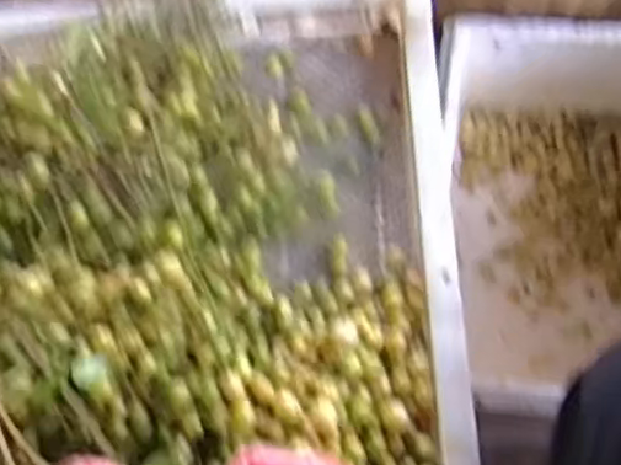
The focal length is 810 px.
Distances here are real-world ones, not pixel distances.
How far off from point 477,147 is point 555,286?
0.207 m

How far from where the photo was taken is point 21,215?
2.124 feet

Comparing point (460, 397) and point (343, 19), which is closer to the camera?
point (460, 397)

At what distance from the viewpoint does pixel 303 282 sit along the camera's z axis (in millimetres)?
651

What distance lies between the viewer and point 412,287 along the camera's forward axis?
0.637m

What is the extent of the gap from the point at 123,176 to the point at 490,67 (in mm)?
485

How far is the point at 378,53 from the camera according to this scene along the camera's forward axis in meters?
0.773

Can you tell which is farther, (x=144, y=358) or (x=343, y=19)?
(x=343, y=19)

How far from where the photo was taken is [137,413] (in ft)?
1.875

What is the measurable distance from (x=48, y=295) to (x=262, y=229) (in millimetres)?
178

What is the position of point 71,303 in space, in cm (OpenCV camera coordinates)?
(-16.2, 4.9, 57.0)

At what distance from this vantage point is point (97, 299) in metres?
0.568

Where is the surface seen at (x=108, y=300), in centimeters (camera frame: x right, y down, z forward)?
(-13.6, 4.7, 56.4)

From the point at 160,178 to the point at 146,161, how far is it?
0.016 meters

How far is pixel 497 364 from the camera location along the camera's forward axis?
35.73 inches

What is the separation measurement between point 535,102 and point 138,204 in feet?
1.898

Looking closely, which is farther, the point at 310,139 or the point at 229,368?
the point at 310,139

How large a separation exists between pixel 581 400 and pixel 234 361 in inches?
9.95

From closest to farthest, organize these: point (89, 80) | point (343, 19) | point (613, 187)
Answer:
point (89, 80)
point (343, 19)
point (613, 187)

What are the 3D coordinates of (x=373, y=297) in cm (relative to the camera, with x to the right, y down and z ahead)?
(5.0, 5.1, 62.8)

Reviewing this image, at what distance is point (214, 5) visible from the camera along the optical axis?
2.437 ft

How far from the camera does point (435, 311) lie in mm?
595

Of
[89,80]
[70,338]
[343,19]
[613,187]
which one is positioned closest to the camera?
[70,338]
